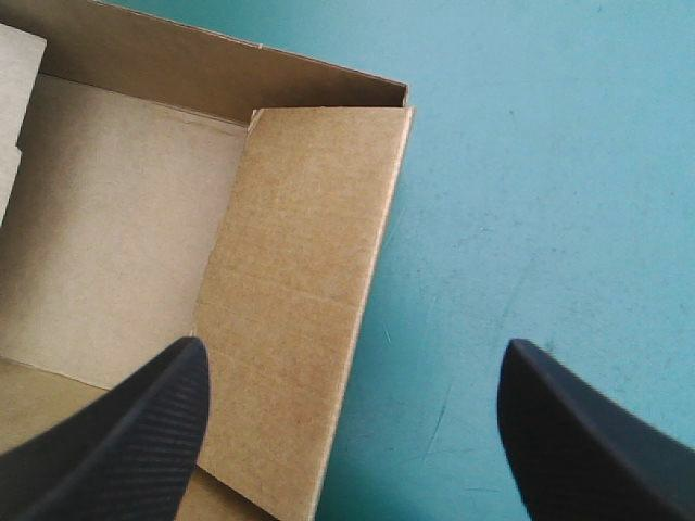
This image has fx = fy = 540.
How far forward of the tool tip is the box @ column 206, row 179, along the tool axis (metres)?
0.22 m
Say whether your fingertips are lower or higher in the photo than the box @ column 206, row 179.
lower
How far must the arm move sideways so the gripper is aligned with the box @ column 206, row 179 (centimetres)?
left 9 cm
